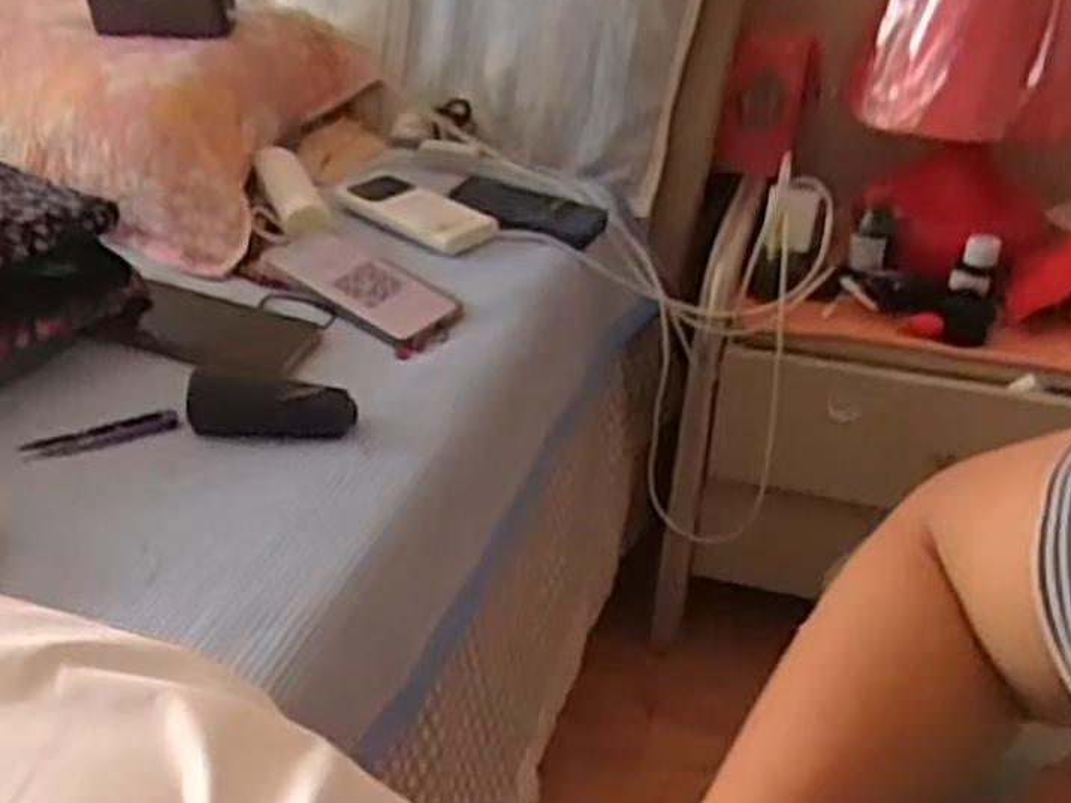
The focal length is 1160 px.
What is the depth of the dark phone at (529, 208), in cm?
105.5
